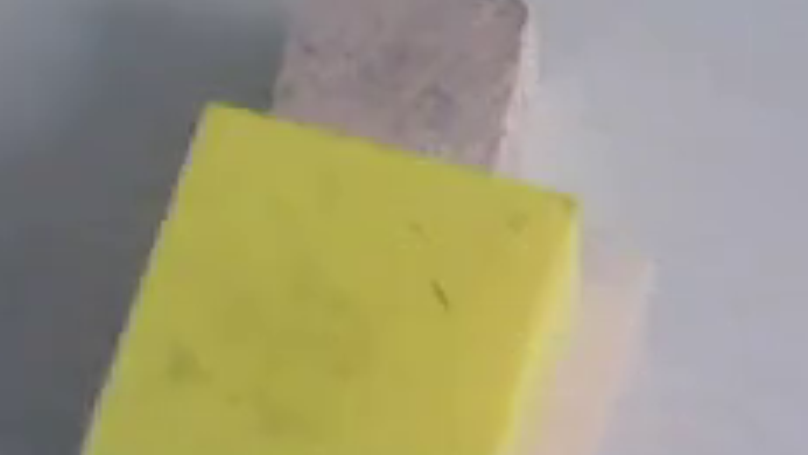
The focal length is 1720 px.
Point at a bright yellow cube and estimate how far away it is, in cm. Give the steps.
Location: (351, 313)
Endpoints: (143, 278), (538, 400)
Size in pixels = √((538 - 143)² + (400 - 278)²) = 413 px
Actual size ≈ 6.2 cm
Distance from the camera = focal length × actual size / size in pixels = 1720 × 6.2 / 413 = 25.8 cm
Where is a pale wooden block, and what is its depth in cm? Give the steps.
Location: (410, 64)
Endpoints: (293, 32), (531, 90)
Size in pixels = √((531 - 293)² + (90 - 32)²) = 245 px
Actual size ≈ 5.2 cm
Distance from the camera = focal length × actual size / size in pixels = 1720 × 5.2 / 245 = 36.5 cm
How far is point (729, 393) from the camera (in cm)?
38.5
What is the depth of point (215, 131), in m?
0.27
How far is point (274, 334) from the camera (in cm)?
25.7
